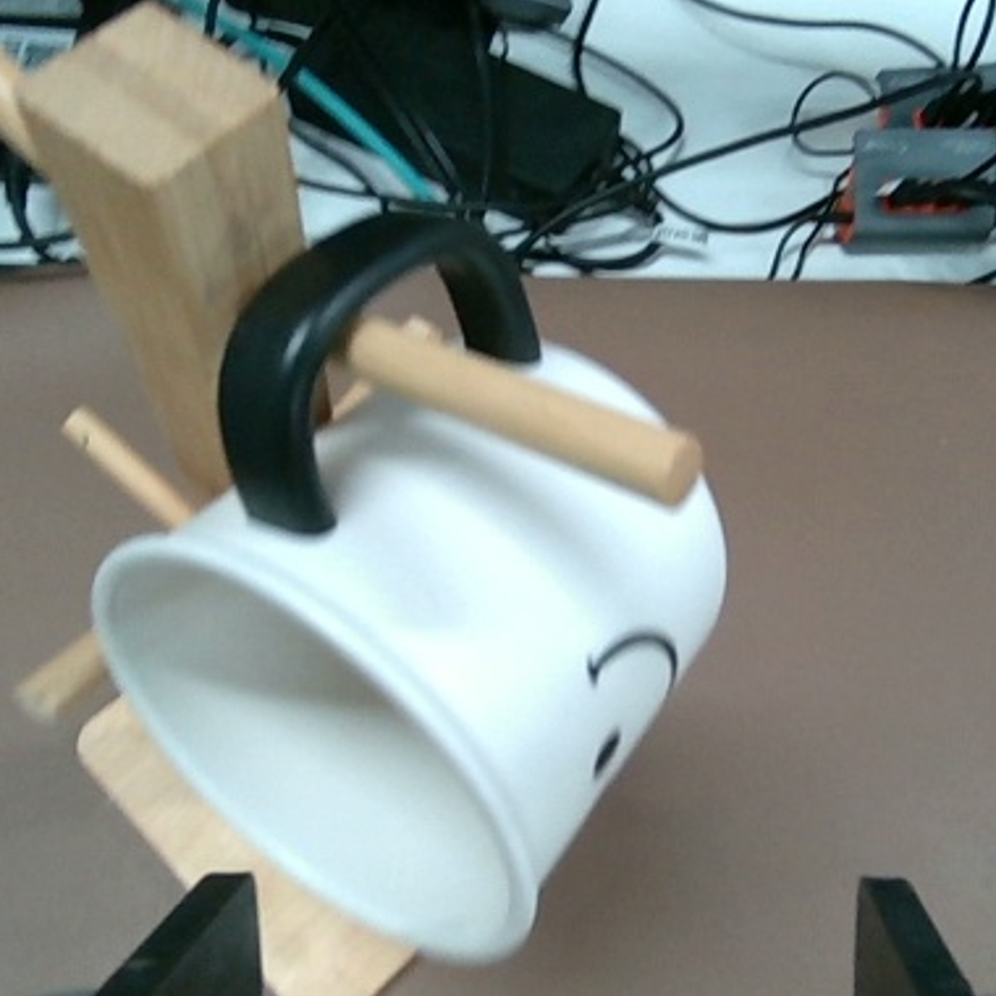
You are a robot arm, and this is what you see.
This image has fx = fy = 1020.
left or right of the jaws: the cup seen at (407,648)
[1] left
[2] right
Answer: [1] left
